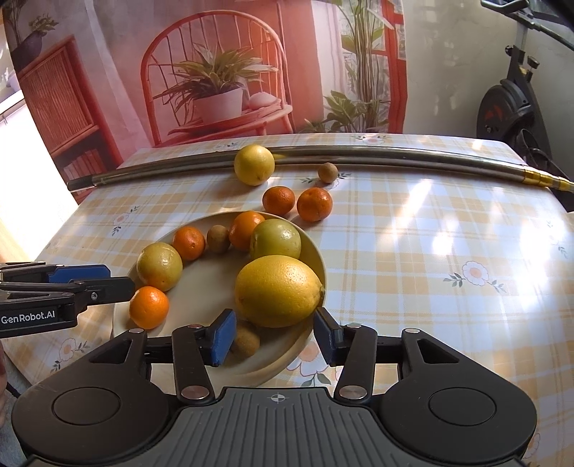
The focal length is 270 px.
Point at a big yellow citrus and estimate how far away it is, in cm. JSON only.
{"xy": [278, 291], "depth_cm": 17.5}
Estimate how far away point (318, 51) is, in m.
0.64
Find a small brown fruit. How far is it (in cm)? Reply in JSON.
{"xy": [245, 342], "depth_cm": 18.5}
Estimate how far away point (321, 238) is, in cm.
27.8
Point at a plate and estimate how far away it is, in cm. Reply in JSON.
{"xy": [313, 250], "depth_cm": 23.0}
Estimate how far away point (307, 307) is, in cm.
18.1
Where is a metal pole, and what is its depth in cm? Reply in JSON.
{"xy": [394, 155], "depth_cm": 33.4}
